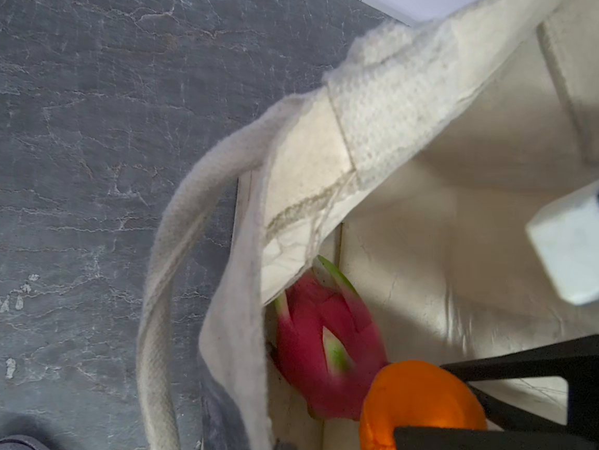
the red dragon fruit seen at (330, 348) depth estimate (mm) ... 264
